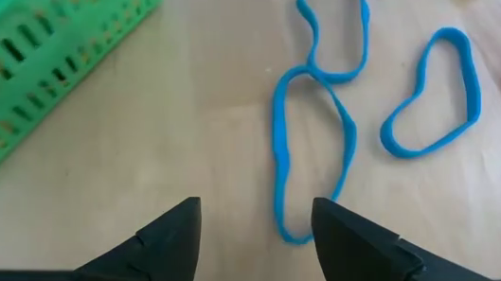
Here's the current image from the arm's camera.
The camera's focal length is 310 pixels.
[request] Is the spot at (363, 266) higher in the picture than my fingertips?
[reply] No.
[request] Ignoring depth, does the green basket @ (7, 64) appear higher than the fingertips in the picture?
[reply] Yes.
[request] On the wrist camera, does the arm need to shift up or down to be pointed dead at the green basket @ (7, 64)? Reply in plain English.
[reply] Up, in the camera frame.
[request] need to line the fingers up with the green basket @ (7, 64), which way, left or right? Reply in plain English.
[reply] Left, as far as I can tell.
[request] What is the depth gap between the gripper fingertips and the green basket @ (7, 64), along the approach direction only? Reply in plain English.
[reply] Roughly 1.0 centimeters ahead of the tips.
